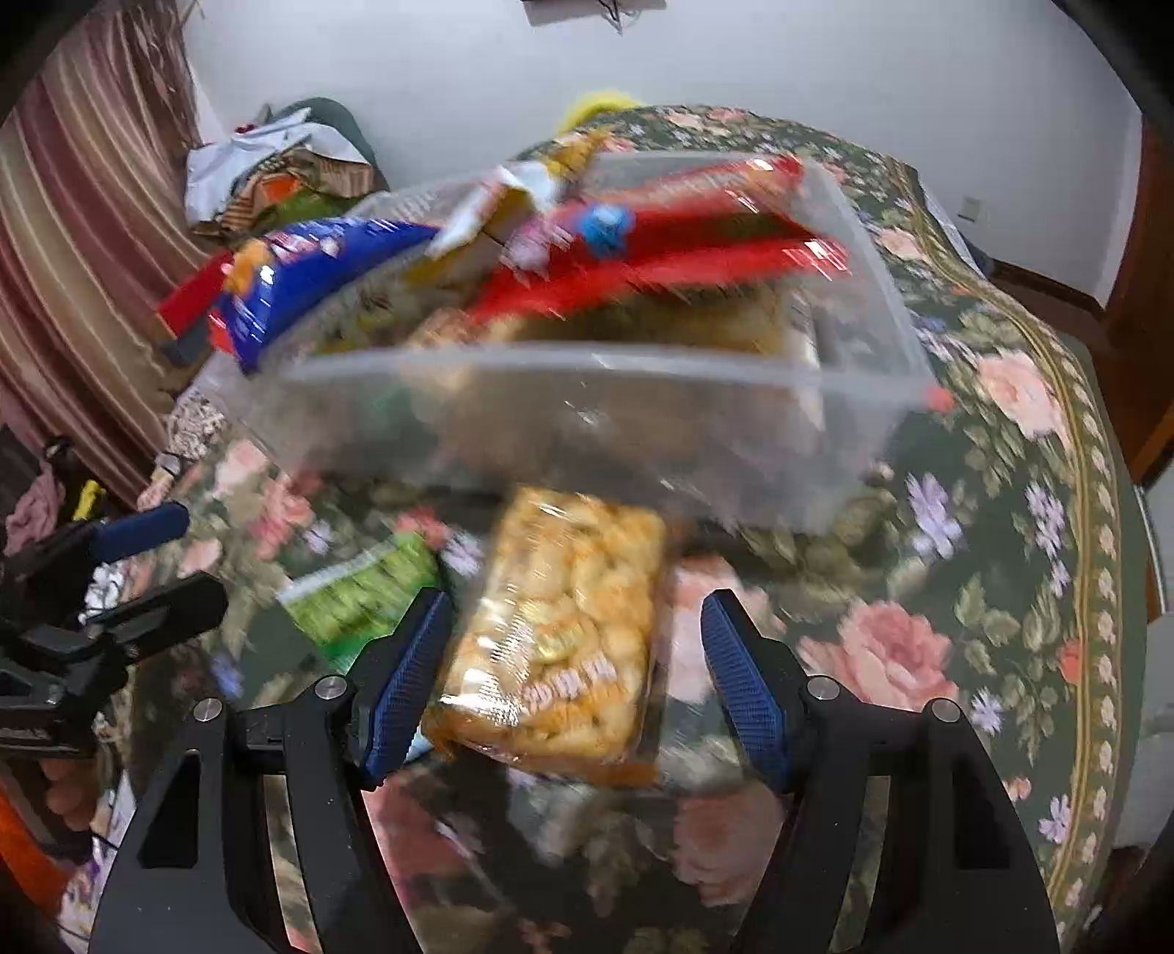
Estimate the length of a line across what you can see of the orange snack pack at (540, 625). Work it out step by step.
True span ≈ 4.6 cm
Edges: (475, 606), (652, 659)
Apparent span = √((652 - 475)² + (659 - 606)²) = 185 px
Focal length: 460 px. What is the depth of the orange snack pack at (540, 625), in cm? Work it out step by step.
Depth = focal length · true span / apparent span = 460 · 4.6 / 185 = 11.4 cm
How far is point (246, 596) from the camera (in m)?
0.17
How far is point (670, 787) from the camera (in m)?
0.10
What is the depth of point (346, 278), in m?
0.14
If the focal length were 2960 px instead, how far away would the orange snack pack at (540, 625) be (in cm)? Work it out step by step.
Depth = focal length · true span / apparent span = 2960 · 4.6 / 185 = 73.6 cm
